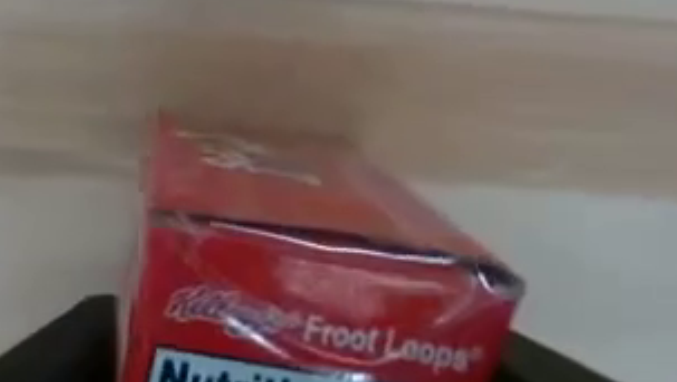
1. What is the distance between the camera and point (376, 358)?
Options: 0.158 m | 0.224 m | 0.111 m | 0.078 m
0.078 m
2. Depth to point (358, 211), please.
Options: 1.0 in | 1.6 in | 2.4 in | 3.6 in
3.6 in
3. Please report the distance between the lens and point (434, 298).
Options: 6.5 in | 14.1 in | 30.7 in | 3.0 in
3.0 in
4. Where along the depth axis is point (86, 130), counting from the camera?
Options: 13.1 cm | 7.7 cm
13.1 cm
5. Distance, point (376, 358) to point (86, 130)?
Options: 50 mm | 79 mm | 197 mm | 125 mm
79 mm
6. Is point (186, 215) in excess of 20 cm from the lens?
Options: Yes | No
No
